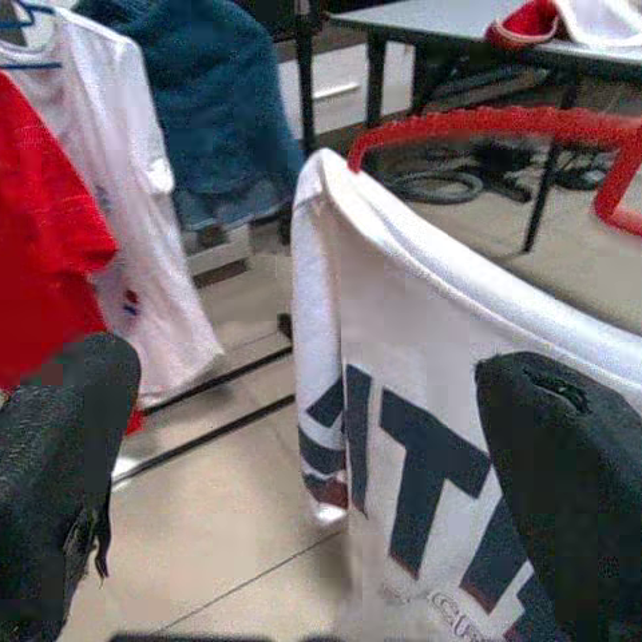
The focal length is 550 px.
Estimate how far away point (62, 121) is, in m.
0.66
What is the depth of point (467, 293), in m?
0.24
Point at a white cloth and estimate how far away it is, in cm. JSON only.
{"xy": [96, 106], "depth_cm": 63.1}
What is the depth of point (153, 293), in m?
0.77
